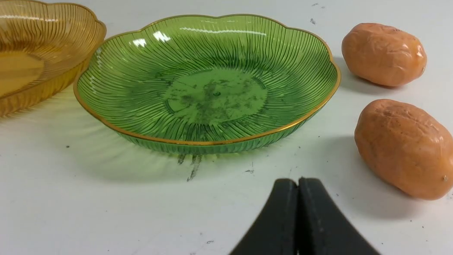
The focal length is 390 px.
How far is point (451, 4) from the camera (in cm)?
65.7
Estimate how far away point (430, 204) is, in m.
0.30
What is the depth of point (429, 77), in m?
0.46
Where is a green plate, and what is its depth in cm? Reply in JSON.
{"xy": [129, 73], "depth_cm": 41.2}
